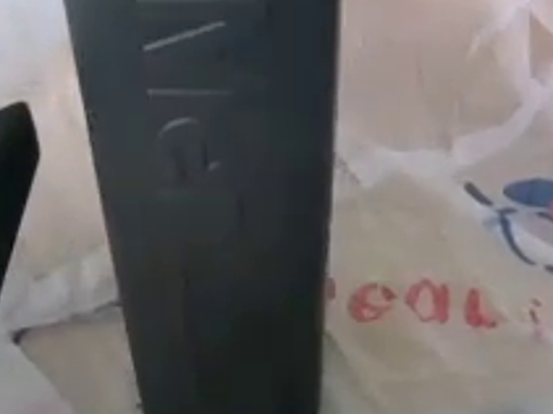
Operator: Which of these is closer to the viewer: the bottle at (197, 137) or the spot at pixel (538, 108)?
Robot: The bottle at (197, 137)
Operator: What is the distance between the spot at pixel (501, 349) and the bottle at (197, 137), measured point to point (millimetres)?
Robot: 89 millimetres
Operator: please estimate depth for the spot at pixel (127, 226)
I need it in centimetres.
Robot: 11.8 centimetres
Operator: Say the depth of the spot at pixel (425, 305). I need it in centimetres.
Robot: 17.5 centimetres
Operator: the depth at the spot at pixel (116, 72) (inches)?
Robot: 3.9 inches
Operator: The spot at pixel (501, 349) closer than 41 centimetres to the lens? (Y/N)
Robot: Y
